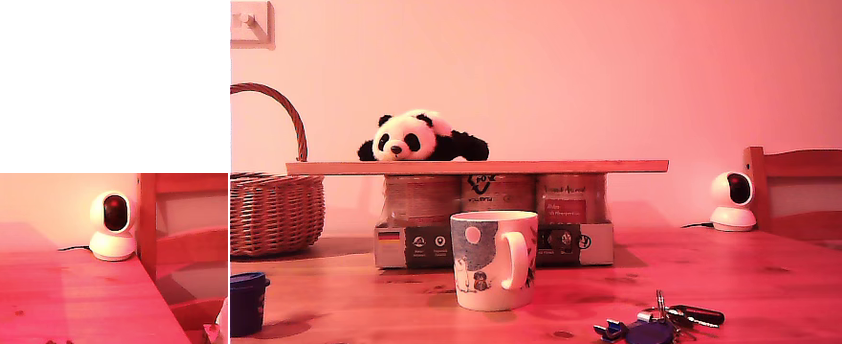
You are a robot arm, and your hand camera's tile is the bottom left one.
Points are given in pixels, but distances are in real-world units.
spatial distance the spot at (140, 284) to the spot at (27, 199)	0.29 meters
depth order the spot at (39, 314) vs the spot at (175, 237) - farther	the spot at (175, 237)
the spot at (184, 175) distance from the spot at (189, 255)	0.17 meters
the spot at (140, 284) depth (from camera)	0.66 meters
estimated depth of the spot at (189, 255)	0.90 meters
